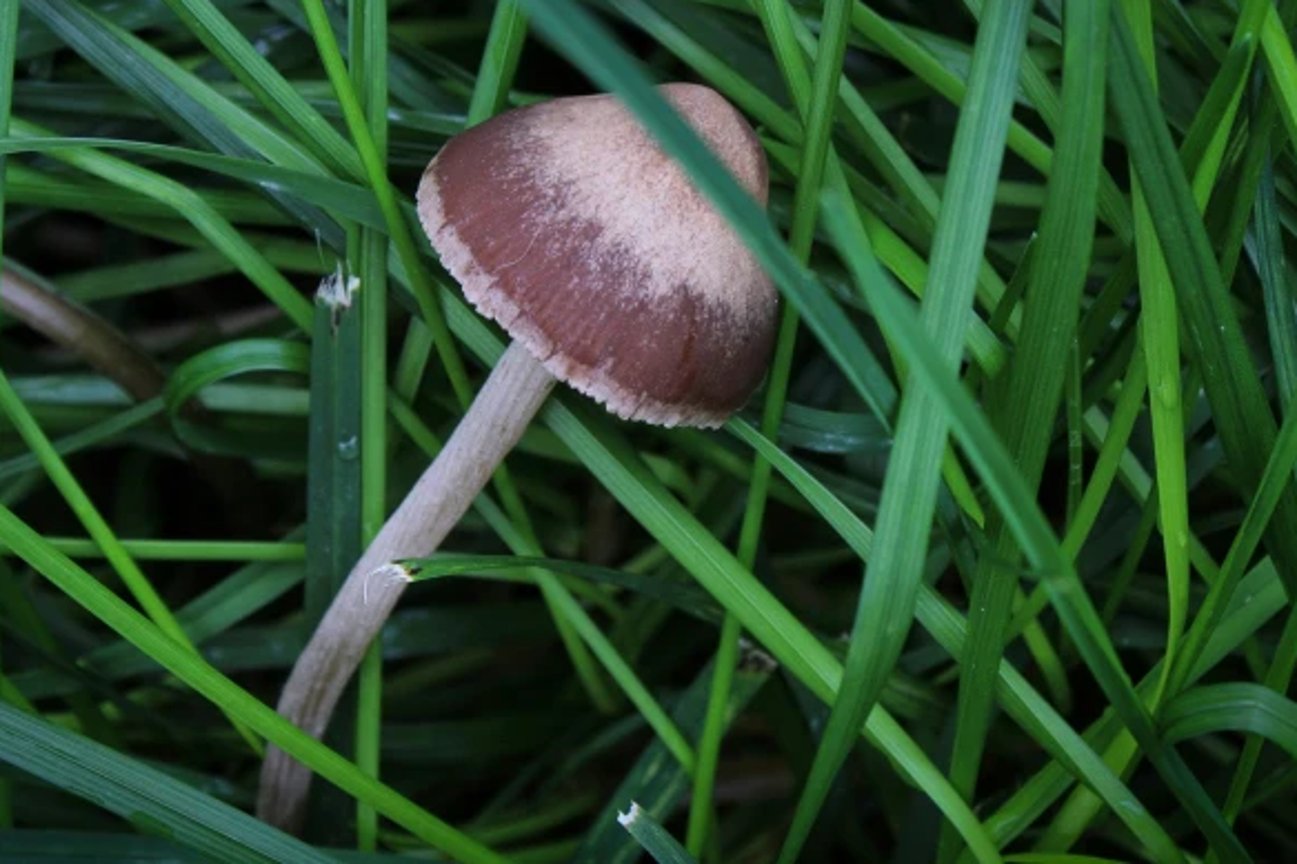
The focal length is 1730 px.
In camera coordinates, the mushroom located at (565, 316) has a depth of 137 millimetres.
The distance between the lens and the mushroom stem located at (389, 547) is 159 millimetres.
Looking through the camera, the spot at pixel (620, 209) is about 137 millimetres away.
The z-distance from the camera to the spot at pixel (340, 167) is 159 millimetres.
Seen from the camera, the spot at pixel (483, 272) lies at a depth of 139 millimetres.
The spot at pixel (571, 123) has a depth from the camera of 142 millimetres.
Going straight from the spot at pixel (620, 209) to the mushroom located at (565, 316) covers 10 millimetres.
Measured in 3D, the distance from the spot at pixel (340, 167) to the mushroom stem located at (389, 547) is 35 millimetres.
